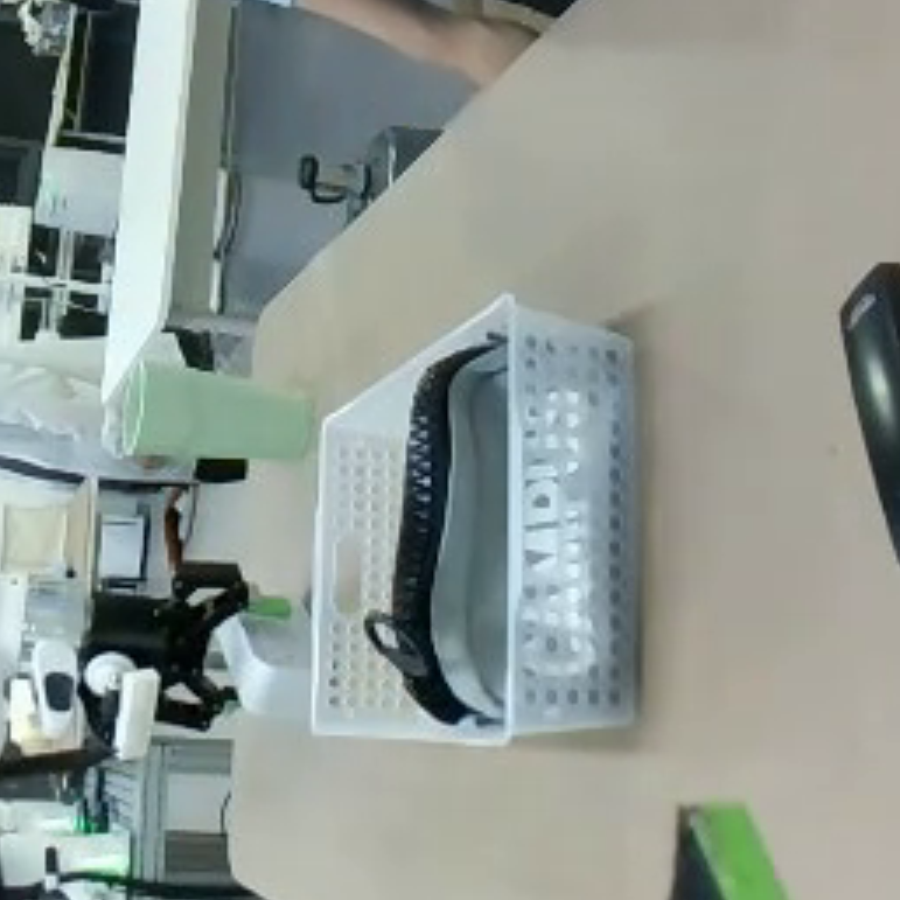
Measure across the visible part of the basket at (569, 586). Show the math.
Physical span ≈ 21.2 cm
Edges: (476, 320), (476, 744)
Apparent span = 744 − 320 = 424 px
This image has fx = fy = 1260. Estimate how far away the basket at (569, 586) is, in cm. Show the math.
Distance from the camera = focal length × physical span / apparent span = 1260 × 21.2 / 424 = 63.0 cm
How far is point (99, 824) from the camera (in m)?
2.426
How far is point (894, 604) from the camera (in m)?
0.419
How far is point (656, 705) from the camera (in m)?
0.563
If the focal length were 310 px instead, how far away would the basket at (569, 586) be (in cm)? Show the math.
Distance from the camera = focal length × physical span / apparent span = 310 × 21.2 / 424 = 15.5 cm
